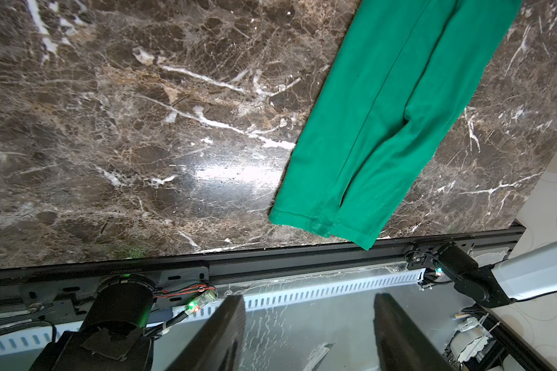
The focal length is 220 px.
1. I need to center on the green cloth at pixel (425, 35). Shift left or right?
Right
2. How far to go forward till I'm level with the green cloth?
Approx. 0.286 m
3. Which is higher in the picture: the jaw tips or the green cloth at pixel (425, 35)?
The green cloth at pixel (425, 35)
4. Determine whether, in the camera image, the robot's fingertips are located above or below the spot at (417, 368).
Above
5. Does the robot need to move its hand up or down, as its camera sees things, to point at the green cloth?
Up
